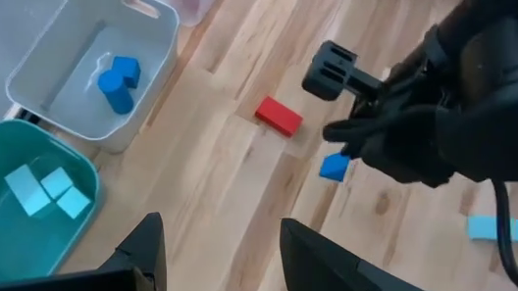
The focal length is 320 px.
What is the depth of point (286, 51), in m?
0.468
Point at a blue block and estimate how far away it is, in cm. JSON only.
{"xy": [125, 65], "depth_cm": 41.6}
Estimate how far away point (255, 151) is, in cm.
43.1
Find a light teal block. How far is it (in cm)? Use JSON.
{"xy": [480, 223], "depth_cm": 41.6}
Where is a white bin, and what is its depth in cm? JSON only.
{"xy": [98, 29], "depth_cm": 45.1}
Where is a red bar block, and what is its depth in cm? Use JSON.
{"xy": [273, 113], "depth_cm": 43.0}
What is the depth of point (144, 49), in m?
0.453
